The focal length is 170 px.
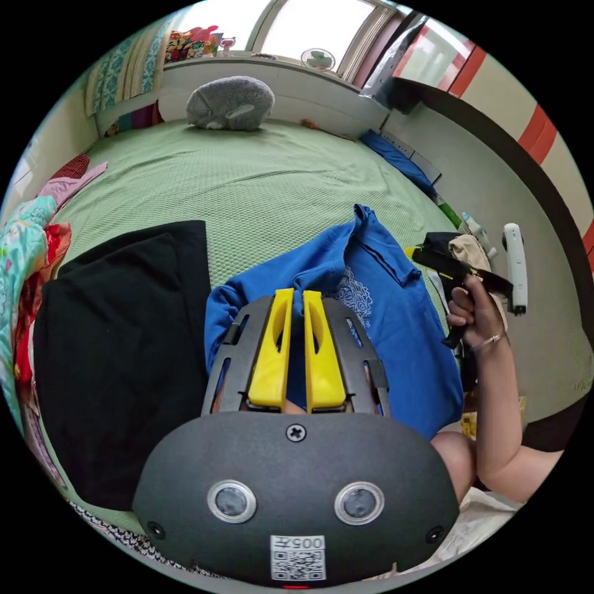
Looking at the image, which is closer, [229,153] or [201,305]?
[201,305]

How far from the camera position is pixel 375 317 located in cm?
32.6

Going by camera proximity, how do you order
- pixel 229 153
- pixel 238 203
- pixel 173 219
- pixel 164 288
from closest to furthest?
1. pixel 164 288
2. pixel 173 219
3. pixel 238 203
4. pixel 229 153

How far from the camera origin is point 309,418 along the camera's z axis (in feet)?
0.173

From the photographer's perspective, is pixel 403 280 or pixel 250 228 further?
pixel 403 280

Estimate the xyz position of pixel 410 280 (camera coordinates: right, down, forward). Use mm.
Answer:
(309, -62, 420)

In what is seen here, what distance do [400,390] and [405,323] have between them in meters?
0.149

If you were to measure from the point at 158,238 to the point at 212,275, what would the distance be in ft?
0.377

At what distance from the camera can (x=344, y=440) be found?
1.81 inches

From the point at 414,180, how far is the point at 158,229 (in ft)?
5.587

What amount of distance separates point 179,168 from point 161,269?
0.488m

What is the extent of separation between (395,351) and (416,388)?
0.106 meters

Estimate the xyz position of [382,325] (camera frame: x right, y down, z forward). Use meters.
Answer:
(0.171, 0.046, 0.328)

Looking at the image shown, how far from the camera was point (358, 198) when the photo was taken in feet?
1.771

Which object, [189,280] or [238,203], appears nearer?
[189,280]

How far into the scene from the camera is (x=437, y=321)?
1.245ft

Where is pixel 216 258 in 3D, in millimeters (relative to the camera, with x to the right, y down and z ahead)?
(-152, -81, 292)

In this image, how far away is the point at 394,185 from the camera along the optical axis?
80.0 cm

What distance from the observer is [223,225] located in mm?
328

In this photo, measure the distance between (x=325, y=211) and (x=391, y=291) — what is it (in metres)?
0.283

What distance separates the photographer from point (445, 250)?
1.407 ft

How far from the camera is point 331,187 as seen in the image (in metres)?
0.538

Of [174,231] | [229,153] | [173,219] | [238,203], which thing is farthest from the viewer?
[229,153]
